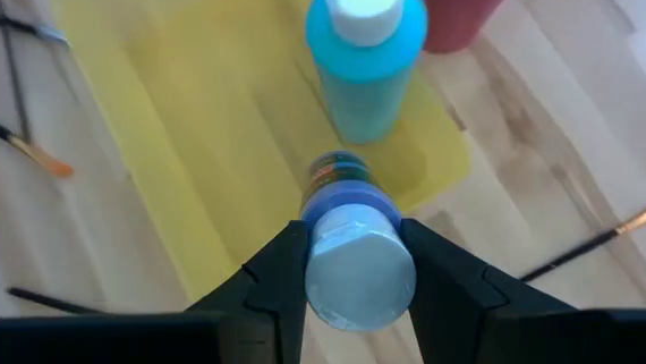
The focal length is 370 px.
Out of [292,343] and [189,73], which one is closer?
[292,343]

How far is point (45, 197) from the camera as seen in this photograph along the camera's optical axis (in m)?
0.306

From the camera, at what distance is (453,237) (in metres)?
0.267

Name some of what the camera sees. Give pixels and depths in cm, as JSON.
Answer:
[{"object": "white cap", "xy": [355, 267], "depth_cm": 8.4}]

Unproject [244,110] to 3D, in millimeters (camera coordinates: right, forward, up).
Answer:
(-63, 294, 57)

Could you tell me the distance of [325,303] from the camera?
0.283 feet

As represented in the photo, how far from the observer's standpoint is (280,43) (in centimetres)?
29.6

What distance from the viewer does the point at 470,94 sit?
0.275 m

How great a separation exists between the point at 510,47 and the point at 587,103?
2.72 inches

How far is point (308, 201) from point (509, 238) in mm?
205

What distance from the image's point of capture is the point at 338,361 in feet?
0.879

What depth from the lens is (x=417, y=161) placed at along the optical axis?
0.275 metres

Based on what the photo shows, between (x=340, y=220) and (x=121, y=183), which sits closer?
(x=340, y=220)

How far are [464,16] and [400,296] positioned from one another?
0.641 feet

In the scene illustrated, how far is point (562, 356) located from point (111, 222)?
0.322 metres

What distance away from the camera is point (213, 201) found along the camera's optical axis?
0.950 feet

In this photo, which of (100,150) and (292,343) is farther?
(100,150)

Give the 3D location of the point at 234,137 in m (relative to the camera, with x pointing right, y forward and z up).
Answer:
(-0.070, 0.293, 0.035)
